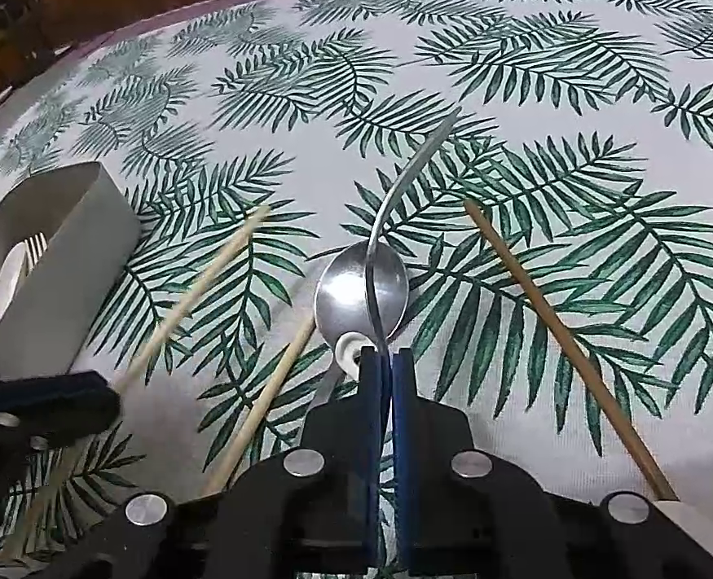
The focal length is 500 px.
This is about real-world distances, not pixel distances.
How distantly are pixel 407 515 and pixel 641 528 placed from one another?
1.49 inches

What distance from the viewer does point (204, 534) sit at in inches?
2.82

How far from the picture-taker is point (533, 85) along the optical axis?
0.31 m

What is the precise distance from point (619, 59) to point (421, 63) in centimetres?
15.6

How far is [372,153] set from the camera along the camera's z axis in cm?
30.0

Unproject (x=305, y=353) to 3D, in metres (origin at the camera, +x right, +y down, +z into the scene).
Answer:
(-0.022, 0.028, 0.217)

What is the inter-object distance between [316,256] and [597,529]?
0.20 metres

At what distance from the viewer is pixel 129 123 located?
463 millimetres

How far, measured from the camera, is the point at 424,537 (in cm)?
7.2

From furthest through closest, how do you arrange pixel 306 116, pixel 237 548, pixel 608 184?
1. pixel 306 116
2. pixel 608 184
3. pixel 237 548

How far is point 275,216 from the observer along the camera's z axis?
0.29 m

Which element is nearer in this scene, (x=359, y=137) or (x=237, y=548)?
(x=237, y=548)

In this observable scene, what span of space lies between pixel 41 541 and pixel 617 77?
0.44 meters

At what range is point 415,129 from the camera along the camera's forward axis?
30.4cm

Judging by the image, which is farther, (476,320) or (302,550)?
(476,320)

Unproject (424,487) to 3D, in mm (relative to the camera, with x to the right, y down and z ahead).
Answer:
(11, 34, 81)

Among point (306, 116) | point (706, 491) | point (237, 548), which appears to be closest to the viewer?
point (237, 548)

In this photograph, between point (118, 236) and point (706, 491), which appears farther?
point (118, 236)

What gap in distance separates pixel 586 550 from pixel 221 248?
0.822 feet

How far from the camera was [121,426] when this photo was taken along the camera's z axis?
21.7cm

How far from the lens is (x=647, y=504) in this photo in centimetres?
6.6

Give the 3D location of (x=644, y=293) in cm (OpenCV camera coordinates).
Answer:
(11.9, 0.4, 18.5)

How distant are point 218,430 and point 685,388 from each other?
187mm
